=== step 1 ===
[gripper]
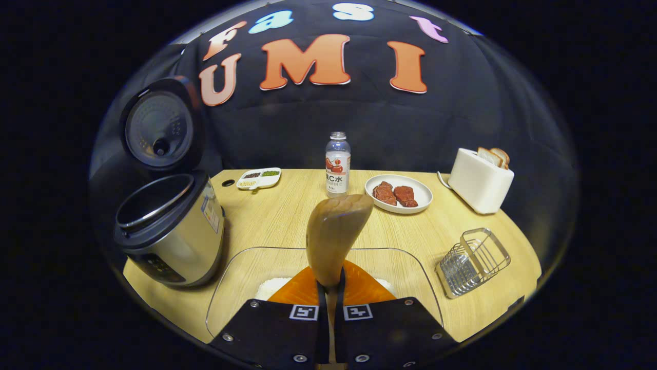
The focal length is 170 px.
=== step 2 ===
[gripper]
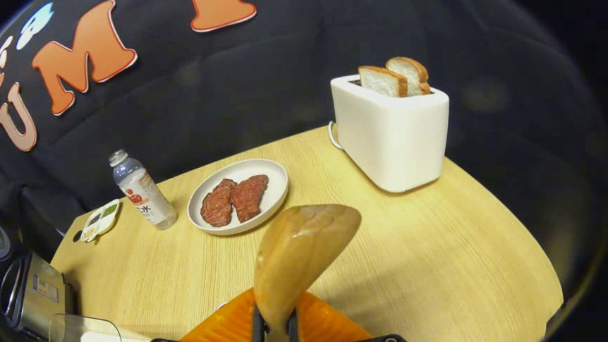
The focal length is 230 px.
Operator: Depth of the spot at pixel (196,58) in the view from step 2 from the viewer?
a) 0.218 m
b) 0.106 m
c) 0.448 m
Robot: c)
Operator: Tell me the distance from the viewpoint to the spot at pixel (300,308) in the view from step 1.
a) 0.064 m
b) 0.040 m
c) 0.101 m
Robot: a)
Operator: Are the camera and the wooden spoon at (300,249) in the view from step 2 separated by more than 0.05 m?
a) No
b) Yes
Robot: b)
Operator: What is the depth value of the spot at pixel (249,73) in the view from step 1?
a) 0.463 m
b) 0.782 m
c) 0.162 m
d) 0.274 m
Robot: a)
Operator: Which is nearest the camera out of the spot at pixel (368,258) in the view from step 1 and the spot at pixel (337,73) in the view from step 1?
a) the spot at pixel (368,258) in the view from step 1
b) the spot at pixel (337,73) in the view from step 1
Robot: a)
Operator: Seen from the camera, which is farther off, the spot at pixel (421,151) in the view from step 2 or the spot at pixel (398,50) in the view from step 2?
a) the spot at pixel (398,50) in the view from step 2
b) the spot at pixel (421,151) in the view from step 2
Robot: a)
